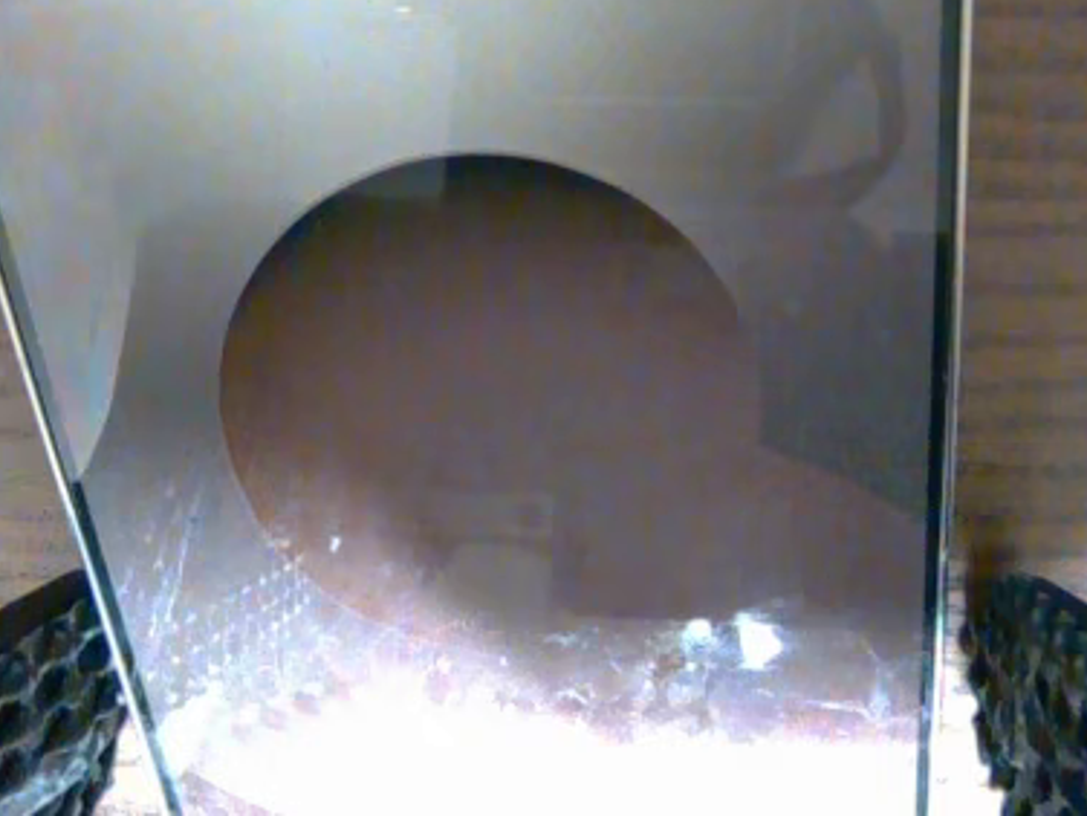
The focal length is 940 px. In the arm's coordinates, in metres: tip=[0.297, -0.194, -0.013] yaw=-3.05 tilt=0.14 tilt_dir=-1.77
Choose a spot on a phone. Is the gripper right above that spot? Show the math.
Phone: at (446, 65)
Spot straight below the gripper: (550, 629)
Gap right in the picture: about -0.008 m
Gap up in the picture: about 0.056 m
Picture right, in the arm's axes = (cos(yaw), sin(yaw)) = (cos(-3.05), sin(-3.05)) = (-0.996, -0.091)
Picture up, in the arm's axes = (-sin(yaw), cos(yaw)) = (0.091, -0.996)
Move = gap right * picture right + gap up * picture up = -0.008 * (-0.996, -0.091) + 0.056 * (0.091, -0.996) = (0.013, -0.055) m
New position = tip + move = (0.297, -0.194) + (0.013, -0.055) = (0.310, -0.249) m
Distance to move = sqrt(0.013^2 + (-0.055)^2) = 0.057 m
Lined up (within 0.02 m)? 0.057 >= 0.02, so no
